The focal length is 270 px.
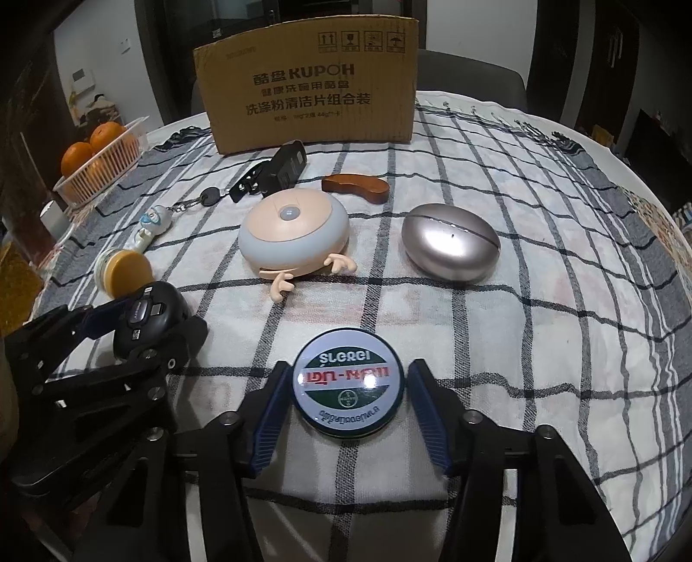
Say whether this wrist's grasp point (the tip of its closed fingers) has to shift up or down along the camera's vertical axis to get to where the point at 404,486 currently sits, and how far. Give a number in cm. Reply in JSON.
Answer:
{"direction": "down", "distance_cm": 4.6}

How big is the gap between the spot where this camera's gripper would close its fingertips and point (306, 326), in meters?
0.034

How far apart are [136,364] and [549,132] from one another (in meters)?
0.703

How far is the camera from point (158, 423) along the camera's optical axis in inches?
2.75

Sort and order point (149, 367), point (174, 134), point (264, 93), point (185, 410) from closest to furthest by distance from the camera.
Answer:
point (149, 367), point (185, 410), point (264, 93), point (174, 134)

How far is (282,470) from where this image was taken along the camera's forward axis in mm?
99

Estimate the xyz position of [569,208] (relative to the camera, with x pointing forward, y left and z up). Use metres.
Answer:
(0.200, -0.235, 0.095)

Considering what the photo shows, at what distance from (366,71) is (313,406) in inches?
10.95

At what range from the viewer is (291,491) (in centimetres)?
9.3

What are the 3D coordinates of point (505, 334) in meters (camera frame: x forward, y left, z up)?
(0.129, -0.086, -0.020)

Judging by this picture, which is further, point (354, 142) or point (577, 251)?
point (354, 142)

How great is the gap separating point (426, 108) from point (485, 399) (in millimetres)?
453

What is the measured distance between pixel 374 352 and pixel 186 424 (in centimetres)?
10.6

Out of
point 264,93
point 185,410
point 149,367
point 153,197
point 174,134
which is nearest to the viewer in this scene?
point 149,367

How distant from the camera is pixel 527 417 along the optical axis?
0.340 ft

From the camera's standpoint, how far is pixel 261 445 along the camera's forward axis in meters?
0.071

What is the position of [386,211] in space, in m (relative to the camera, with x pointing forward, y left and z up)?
(0.191, -0.027, 0.064)

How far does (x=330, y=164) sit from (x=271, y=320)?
0.562 feet

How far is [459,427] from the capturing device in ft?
0.238

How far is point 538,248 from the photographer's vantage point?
16.7cm

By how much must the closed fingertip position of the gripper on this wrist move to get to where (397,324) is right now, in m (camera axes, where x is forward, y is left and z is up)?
(0.010, -0.024, 0.022)

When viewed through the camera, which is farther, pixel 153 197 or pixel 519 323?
pixel 153 197

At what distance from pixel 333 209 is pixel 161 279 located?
14.0 cm

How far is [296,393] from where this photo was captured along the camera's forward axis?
10.3 centimetres

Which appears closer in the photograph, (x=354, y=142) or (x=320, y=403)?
(x=320, y=403)

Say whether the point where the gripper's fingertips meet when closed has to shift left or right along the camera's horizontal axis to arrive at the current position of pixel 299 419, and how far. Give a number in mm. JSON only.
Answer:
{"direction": "left", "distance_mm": 24}

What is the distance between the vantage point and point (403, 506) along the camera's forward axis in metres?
0.088
